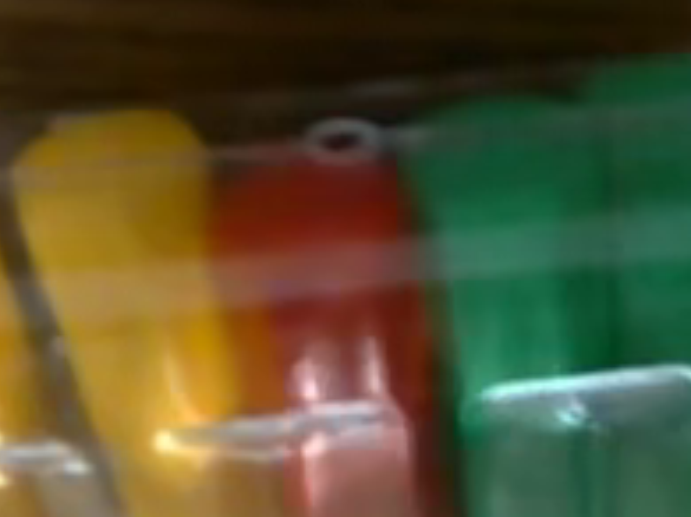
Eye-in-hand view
Let me know whether the spot at pixel <508, 458> is farther from the camera than 100 millimetres. True or false? -> False
How far would I have to move to get from the spot at pixel <508, 458> to the spot at pixel <260, 100> in a straight line? -> 28 millimetres
Work out how far the spot at pixel <657, 334> is from the camera's viewpoint. -> 63 millimetres
So is the spot at pixel <320, 444> further from the camera than 100 millimetres, would you say? True or false? -> False
In this picture, how far from the camera is the spot at pixel <427, 486>? -> 65 millimetres
Judging from the image, how far is the spot at pixel <320, 444> from the spot at pixel <657, 334>? -> 20 millimetres
Looking at this photo, what's the depth of the spot at pixel <260, 100>? -> 75 millimetres
